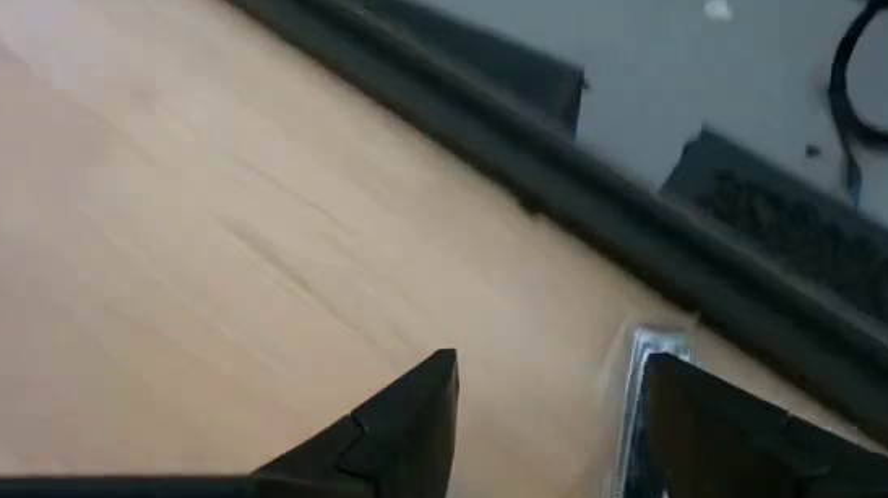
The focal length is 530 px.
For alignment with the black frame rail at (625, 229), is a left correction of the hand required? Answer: No
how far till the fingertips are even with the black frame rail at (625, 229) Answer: 6.2 cm
